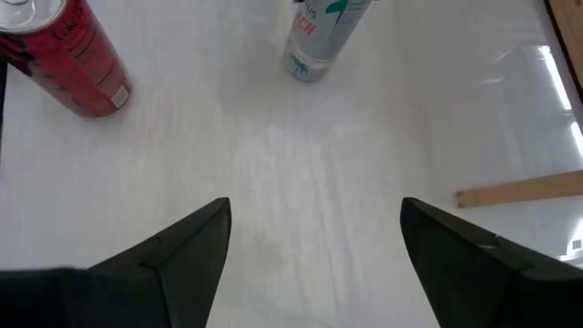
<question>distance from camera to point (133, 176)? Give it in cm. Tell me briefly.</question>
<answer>In this image, the depth of point (133, 176) is roughly 28.7 centimeters.</answer>
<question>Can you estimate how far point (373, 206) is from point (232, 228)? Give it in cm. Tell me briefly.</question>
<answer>Measured in 3D, the distance from point (232, 228) to point (373, 206) is 15.4 centimeters.</answer>
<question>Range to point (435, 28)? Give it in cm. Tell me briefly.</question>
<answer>The distance from the camera to point (435, 28) is 40.4 centimeters.</answer>
